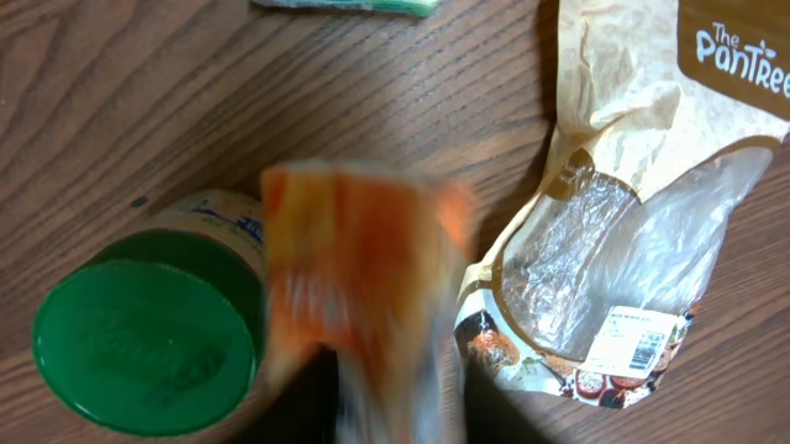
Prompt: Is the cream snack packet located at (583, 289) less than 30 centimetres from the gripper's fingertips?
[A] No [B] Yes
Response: [B]

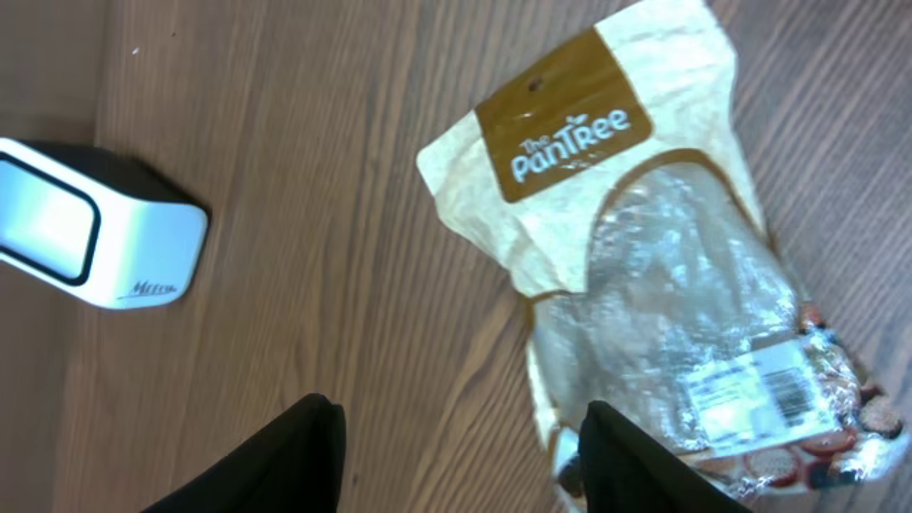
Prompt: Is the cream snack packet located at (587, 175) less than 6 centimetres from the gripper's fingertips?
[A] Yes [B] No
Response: [B]

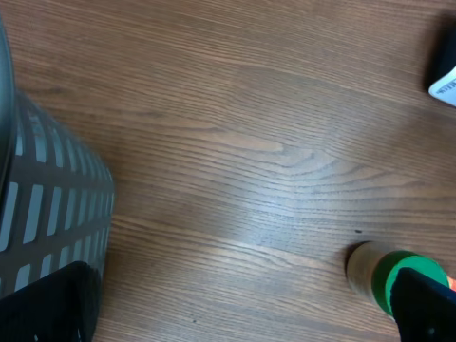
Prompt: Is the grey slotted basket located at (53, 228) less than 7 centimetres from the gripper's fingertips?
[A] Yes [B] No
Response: [B]

